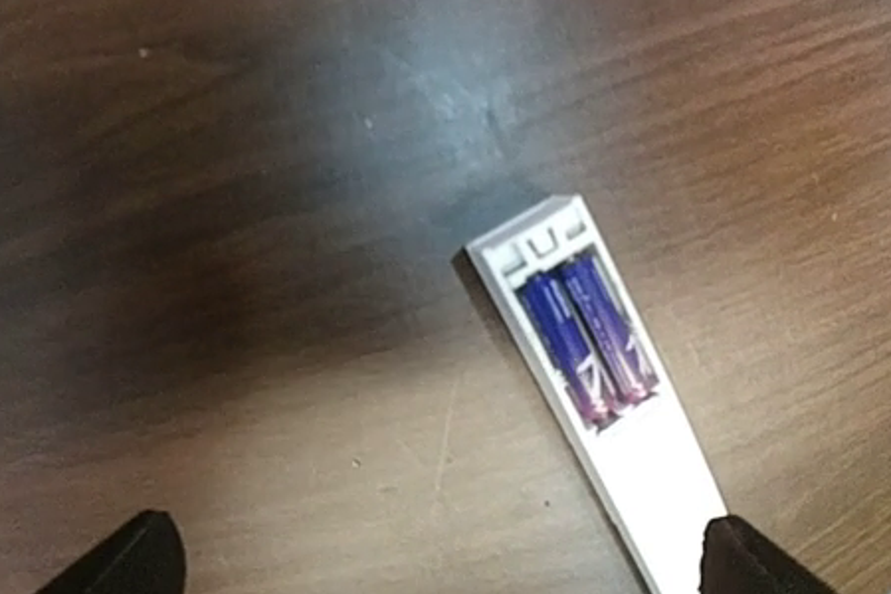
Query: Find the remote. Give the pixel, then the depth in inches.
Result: <644, 482>, 6.7 inches
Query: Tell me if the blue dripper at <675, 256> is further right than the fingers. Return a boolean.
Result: Not found
